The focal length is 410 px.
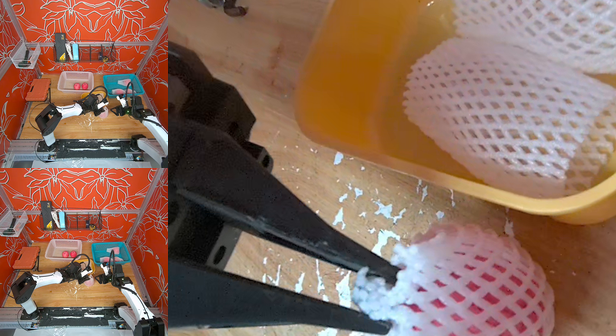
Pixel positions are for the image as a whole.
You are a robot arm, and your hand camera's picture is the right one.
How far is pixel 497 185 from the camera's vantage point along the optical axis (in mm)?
223

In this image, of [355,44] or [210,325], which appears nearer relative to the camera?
[210,325]

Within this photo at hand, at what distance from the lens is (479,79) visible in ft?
0.752

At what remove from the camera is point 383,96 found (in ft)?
1.131

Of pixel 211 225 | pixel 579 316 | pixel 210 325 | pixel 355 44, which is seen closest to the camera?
pixel 210 325

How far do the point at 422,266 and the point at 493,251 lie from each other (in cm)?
3.2

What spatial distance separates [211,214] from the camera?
0.171m

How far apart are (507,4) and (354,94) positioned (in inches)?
5.49

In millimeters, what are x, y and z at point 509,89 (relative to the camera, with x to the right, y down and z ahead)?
(64, -39, 213)

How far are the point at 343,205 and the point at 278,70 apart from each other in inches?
7.42

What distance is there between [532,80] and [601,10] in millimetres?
46

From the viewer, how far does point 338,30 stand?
32.3cm

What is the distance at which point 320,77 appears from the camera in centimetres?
31.5

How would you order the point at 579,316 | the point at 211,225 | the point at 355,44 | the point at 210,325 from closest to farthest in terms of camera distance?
the point at 210,325, the point at 211,225, the point at 579,316, the point at 355,44

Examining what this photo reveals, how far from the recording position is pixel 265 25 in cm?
52.0

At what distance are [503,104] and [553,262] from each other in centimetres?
8.7

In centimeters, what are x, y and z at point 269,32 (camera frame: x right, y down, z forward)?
(-12.1, -13.3, 50.9)

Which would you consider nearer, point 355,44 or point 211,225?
point 211,225

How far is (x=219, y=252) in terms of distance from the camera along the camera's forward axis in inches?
7.02

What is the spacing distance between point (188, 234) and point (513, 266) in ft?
0.399

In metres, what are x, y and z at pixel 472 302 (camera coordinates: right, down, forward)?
(0.032, 0.050, 0.157)

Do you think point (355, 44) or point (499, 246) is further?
point (355, 44)

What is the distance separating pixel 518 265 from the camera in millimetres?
169
